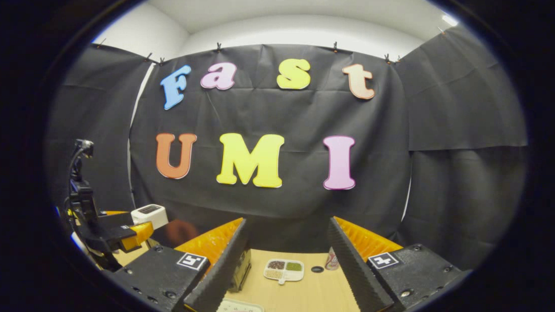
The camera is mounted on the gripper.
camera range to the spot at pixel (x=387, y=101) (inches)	28.1
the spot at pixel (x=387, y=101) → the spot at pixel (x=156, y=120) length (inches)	56.9
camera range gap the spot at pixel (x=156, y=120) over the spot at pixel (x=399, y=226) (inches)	7.5
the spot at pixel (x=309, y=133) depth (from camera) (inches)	29.8
